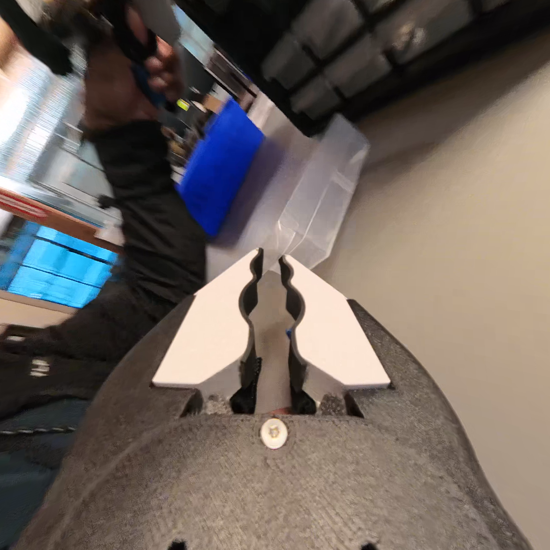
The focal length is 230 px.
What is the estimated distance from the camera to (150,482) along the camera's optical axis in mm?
43

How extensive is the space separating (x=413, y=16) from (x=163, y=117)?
3.664 meters

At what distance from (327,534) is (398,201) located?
0.189 metres

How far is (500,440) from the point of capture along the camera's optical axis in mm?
91

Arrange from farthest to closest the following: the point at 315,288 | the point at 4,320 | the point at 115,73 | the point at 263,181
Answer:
the point at 4,320 → the point at 263,181 → the point at 115,73 → the point at 315,288

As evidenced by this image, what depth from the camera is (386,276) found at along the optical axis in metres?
0.158

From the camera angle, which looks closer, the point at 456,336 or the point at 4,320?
the point at 456,336

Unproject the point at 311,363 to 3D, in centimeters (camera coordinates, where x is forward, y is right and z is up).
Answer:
(7.0, 1.1, -2.7)

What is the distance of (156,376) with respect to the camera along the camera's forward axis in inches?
2.56

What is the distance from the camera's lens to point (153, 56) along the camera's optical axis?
0.738ft

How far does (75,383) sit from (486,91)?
0.481 metres

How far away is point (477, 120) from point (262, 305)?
0.746 ft

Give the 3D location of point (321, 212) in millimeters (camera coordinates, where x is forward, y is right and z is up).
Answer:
(173, 35, 47)

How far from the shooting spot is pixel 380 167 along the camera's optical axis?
20.4 cm

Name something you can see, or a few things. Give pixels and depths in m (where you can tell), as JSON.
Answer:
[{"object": "clear plastic drawer", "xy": [321, 190]}, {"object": "blue bin", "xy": [220, 166], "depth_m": 0.487}]

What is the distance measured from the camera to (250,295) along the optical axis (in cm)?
10.2

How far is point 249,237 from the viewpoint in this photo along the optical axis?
0.366 m

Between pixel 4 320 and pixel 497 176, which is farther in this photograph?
pixel 4 320
